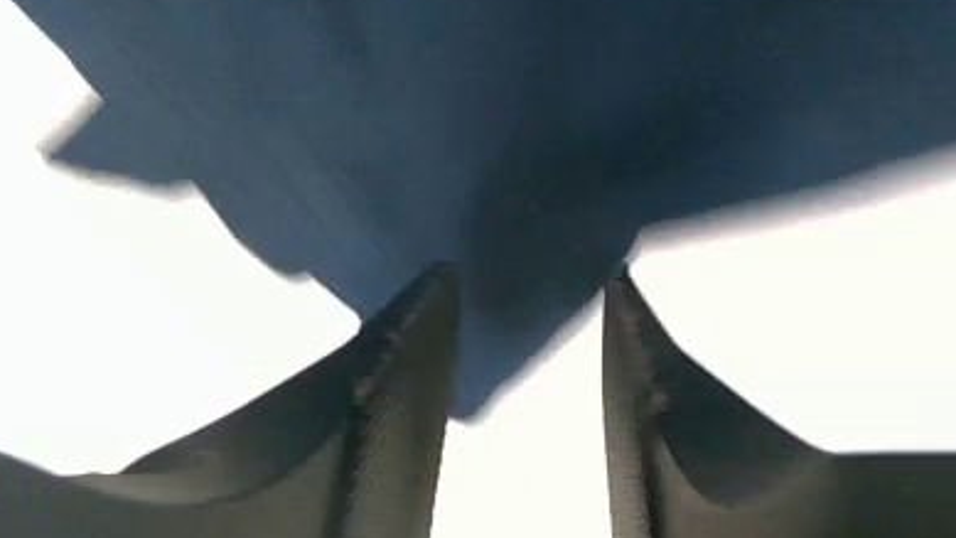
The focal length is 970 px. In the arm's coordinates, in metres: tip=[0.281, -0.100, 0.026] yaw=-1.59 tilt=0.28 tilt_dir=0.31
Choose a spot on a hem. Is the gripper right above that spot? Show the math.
Hem: pixel (514, 185)
Where the gripper would land: (538, 201)
Offset right in the picture ≈ -0.004 m
Offset up in the picture ≈ 0.003 m
Picture right, in the arm's axes = (cos(yaw), sin(yaw)) = (cos(-1.59), sin(-1.59)) = (-0.019, -1.000)
Picture up, in the arm's axes = (-sin(yaw), cos(yaw)) = (1.000, -0.019)
Move = offset right · picture right + offset up · picture up = -0.004 · (-0.019, -1.000) + 0.003 · (1.000, -0.019) = (0.003, 0.004) m
Target = tip + move = (0.281, -0.100) + (0.003, 0.004) = (0.284, -0.096) m
Length of the move = √(0.003² + 0.004²) = 0.005 m
Lined up (within 0.02 m)? 0.005 < 0.02, so yes
